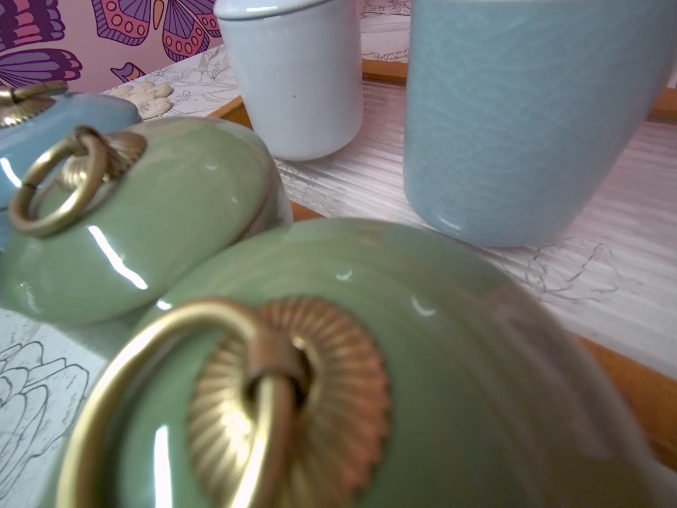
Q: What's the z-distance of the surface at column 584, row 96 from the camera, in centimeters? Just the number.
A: 8.0
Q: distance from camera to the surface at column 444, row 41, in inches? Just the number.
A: 3.4
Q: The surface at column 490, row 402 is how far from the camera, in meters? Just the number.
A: 0.051
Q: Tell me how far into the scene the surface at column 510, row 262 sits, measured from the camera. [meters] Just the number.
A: 0.138
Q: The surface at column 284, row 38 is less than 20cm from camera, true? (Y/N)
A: Y
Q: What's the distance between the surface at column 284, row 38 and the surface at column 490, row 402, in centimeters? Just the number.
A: 15.0
